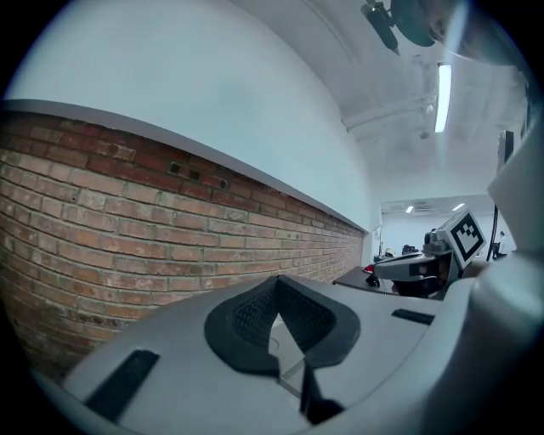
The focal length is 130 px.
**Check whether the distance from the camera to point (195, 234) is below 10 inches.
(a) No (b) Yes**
a

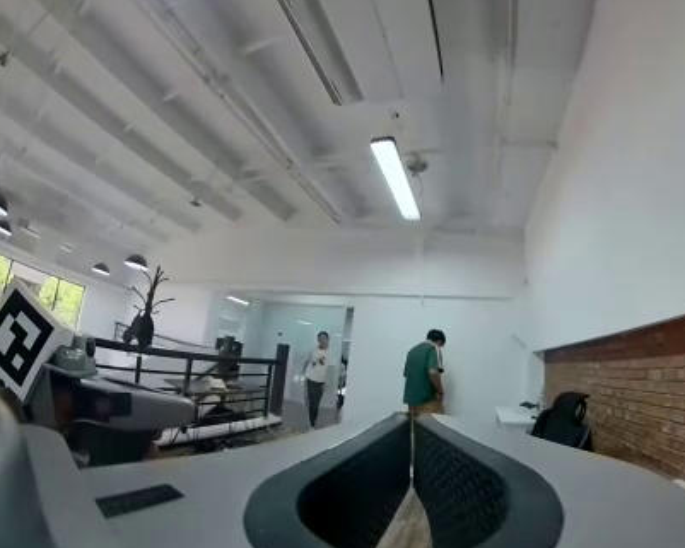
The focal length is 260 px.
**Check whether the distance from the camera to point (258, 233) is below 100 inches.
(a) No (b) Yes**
a

